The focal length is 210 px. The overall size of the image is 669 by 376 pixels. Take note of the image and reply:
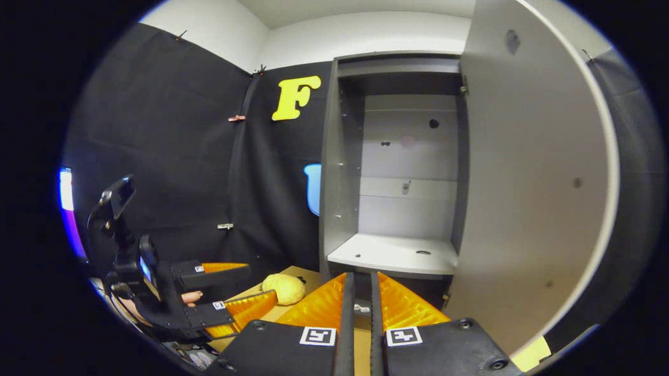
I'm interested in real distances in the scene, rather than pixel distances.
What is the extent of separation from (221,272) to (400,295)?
384 millimetres

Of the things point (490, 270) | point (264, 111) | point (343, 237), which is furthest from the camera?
point (264, 111)

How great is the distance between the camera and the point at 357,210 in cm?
73.8

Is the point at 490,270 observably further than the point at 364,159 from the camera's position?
No

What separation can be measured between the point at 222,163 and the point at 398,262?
3.504ft

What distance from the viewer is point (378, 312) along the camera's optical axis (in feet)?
0.295

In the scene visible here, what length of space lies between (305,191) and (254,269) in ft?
2.187

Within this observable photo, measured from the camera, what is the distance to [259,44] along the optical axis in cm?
122.8

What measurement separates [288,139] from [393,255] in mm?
846

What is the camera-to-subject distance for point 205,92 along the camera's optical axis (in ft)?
2.898

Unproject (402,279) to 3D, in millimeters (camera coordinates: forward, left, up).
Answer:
(696, -254, -417)

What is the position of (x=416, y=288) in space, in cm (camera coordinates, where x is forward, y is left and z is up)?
(61.9, -28.4, -42.6)

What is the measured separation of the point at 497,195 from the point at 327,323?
295 mm

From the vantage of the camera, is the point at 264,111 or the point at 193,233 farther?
the point at 264,111

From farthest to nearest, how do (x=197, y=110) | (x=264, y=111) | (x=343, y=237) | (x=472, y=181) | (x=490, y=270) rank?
(x=264, y=111), (x=197, y=110), (x=343, y=237), (x=472, y=181), (x=490, y=270)

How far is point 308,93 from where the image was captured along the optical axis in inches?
40.98

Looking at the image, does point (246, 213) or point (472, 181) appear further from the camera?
point (246, 213)

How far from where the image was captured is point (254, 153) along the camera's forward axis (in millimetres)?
1096

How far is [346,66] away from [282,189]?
0.749 meters

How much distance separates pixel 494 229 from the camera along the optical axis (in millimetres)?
227

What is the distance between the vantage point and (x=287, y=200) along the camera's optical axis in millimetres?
1040

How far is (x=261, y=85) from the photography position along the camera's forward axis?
115.1cm

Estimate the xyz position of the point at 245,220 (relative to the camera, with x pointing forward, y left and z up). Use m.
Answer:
(1.111, 0.527, -0.220)
